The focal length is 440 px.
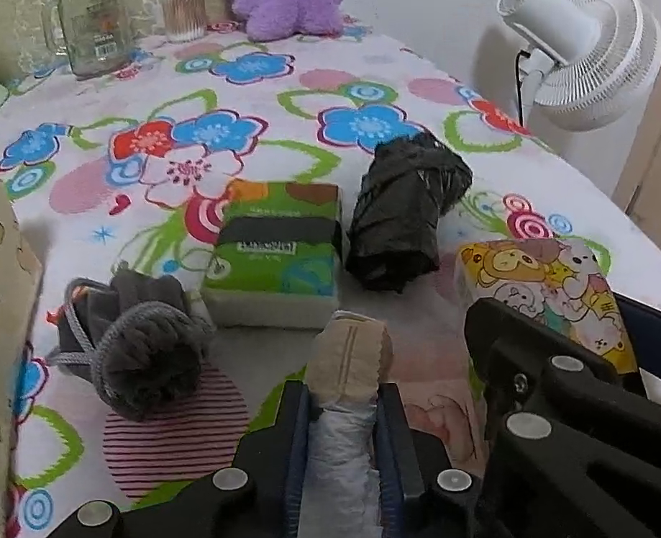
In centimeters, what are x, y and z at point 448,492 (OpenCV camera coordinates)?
(2.1, 3.9, 6.9)

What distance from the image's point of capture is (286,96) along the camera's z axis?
34.8 cm

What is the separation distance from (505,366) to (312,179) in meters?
0.185

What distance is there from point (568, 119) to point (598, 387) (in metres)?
0.708

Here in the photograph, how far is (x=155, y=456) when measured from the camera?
0.466 feet

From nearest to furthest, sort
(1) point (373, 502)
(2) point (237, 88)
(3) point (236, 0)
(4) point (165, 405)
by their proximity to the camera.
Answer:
(1) point (373, 502) → (4) point (165, 405) → (2) point (237, 88) → (3) point (236, 0)

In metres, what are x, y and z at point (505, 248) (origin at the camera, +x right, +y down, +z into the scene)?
(0.057, -0.007, 0.137)

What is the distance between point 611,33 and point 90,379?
76.9cm

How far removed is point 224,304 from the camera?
0.170m

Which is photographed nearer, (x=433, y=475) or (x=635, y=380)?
(x=433, y=475)

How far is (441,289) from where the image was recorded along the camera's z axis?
19.8 centimetres

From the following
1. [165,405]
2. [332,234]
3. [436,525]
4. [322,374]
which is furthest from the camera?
[332,234]

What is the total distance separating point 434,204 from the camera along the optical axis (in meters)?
0.198

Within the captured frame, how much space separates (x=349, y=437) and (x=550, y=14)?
688 millimetres

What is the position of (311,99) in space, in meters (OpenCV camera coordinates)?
(-0.016, -0.137, 0.341)

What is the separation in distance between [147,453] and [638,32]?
0.751 meters

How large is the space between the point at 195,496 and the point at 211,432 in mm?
85

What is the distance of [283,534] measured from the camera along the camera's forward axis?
2.61 inches

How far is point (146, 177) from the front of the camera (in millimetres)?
267

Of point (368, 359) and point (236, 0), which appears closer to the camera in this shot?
point (368, 359)

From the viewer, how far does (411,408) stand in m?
0.156

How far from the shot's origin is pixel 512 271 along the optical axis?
5.11 inches

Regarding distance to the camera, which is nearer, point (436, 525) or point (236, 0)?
point (436, 525)
